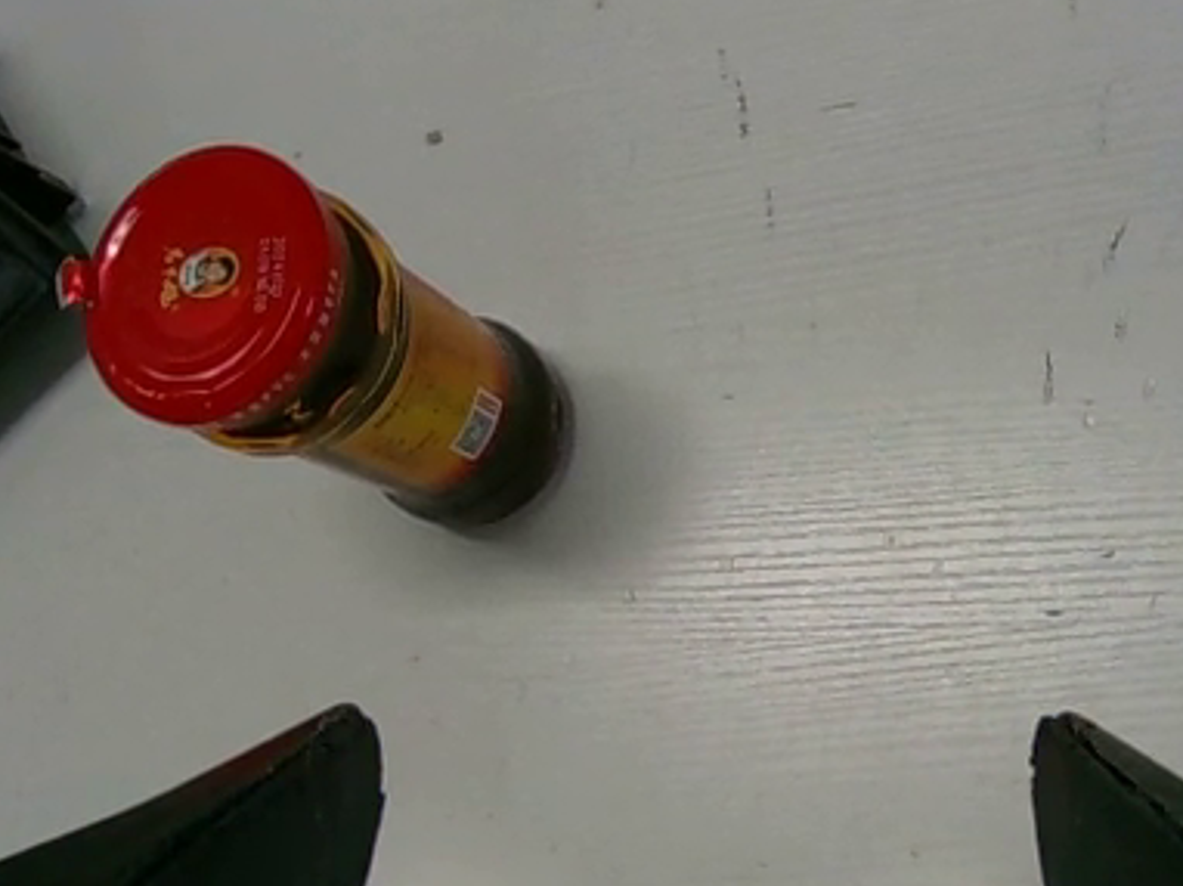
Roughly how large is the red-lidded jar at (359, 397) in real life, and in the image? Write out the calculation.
True span ≈ 13.8 cm
Edge pixels: (114, 212), (512, 512)
Span in pixels = √((512 - 114)² + (512 - 212)²) = 498 px
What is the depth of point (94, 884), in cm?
8.9
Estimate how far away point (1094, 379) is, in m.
0.35
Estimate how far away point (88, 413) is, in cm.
44.4
